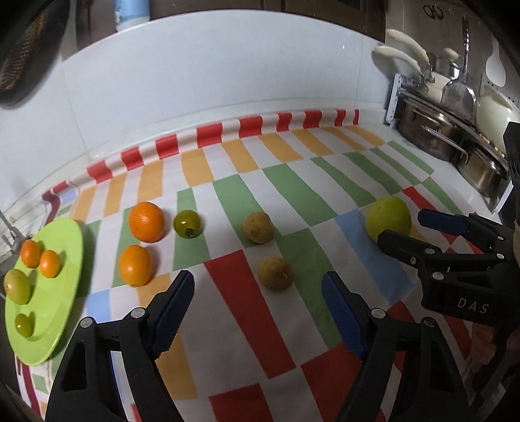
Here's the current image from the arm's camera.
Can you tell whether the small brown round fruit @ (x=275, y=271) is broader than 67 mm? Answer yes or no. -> No
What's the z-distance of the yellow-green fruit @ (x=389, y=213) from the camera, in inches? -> The yellow-green fruit @ (x=389, y=213) sits about 6.0 in away.
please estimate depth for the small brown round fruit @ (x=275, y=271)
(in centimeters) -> Estimated at 14.0 cm.
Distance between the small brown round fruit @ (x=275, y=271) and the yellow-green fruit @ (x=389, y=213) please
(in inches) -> I get 4.5 in.
